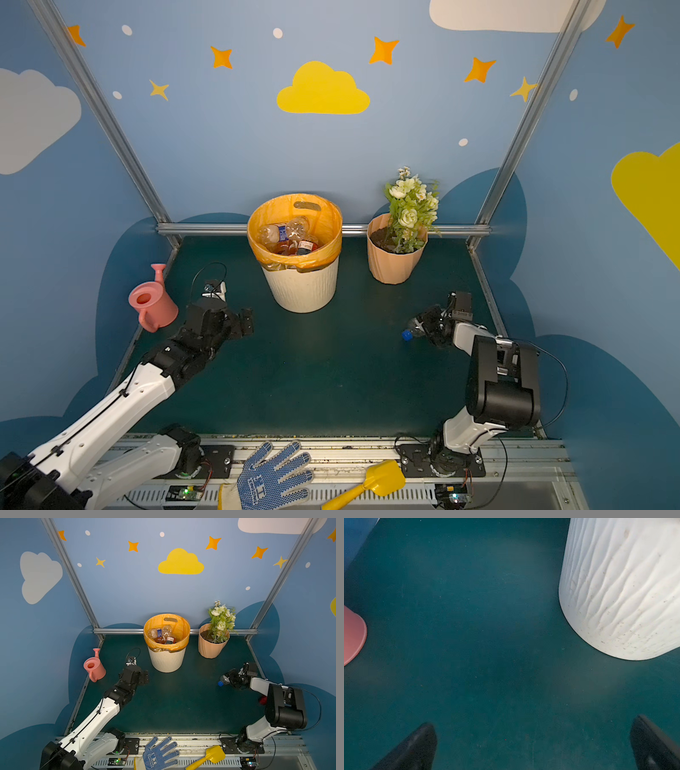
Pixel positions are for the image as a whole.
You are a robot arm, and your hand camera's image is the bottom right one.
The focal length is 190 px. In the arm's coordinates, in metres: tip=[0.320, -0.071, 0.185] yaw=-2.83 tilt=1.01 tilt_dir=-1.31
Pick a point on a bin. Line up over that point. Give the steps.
Bin: pixel (661, 577)
Spot straight below the gripper: (517, 738)
Offset right in the image: about 0.109 m
Offset up in the image: about 0.100 m
Image right, in the arm's axes = (cos(yaw), sin(yaw)) = (cos(-2.83), sin(-2.83)) = (-0.952, -0.307)
Image up, in the arm's axes = (-sin(yaw), cos(yaw)) = (0.307, -0.952)
Move = offset right * image right + offset up * image up = 0.109 * (-0.952, -0.307) + 0.100 * (0.307, -0.952) = (-0.073, -0.129) m
Goal = tip + move = (0.320, -0.071) + (-0.073, -0.129) = (0.247, -0.200) m
Length of the move = sqrt((-0.073)^2 + (-0.129)^2) = 0.148 m
Lined up before moving (within 0.02 m)? 0.148 >= 0.02, so no
